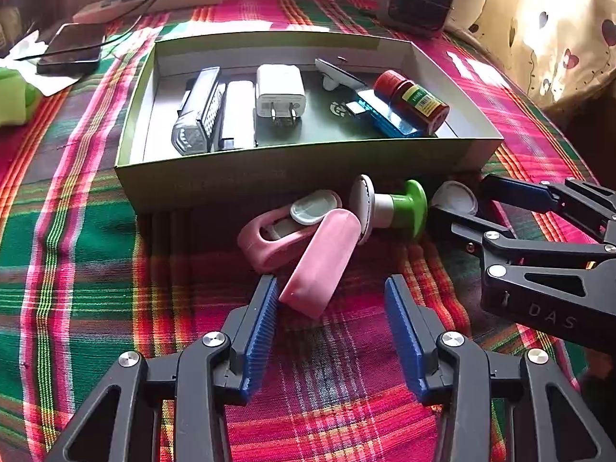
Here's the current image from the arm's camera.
Question: What's the pink oblong case near <313, 282>'s width?
Answer: 0.7 in

Question: Which object lies further away from the lens, the green box or the pink oblong case near <313, 282>?
Answer: the green box

